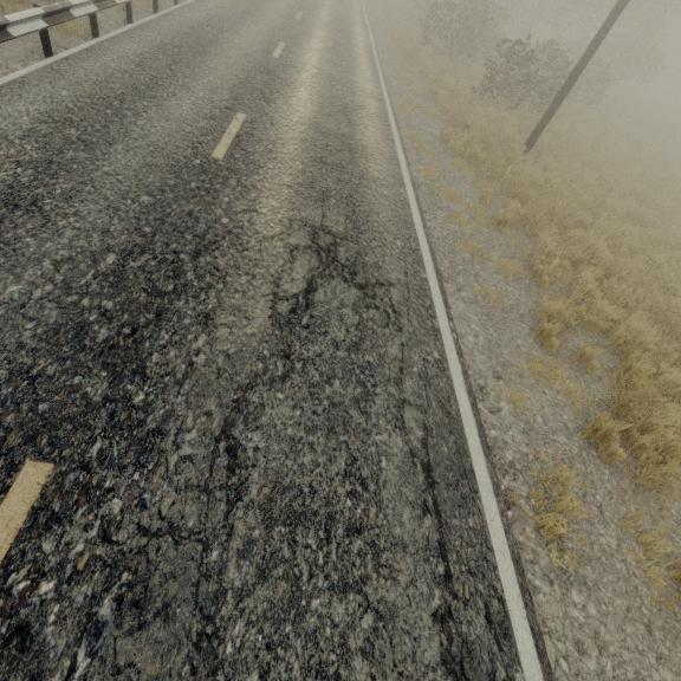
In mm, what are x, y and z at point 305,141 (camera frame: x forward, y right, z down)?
(7627, -711, -4077)

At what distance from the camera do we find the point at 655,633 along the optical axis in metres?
3.38

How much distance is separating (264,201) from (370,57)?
14156mm

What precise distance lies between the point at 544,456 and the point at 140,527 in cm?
396

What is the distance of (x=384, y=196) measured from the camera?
7126 millimetres

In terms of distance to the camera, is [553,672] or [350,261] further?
[350,261]

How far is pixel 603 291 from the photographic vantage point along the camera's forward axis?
7234 millimetres

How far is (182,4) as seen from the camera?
12766mm

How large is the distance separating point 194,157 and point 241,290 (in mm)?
3075

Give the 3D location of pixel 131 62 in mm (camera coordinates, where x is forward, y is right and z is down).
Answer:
(7958, -4471, -5974)

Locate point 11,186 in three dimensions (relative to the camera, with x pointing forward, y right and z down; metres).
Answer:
(4.40, -3.87, -1.82)

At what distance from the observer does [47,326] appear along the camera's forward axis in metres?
3.33

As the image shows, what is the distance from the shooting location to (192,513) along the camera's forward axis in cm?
271

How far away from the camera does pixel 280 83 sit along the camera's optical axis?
9620mm

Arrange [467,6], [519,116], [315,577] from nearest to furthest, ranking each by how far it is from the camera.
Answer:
[315,577]
[519,116]
[467,6]

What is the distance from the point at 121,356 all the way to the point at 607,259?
9391 mm

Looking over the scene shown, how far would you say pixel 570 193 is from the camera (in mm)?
10890

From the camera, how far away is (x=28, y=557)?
231 cm

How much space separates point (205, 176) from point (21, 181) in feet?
7.20

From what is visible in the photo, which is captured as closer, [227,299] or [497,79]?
[227,299]

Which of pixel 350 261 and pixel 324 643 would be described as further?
pixel 350 261

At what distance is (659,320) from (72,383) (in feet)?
30.0

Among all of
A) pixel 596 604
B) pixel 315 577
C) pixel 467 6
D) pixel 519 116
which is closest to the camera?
pixel 315 577
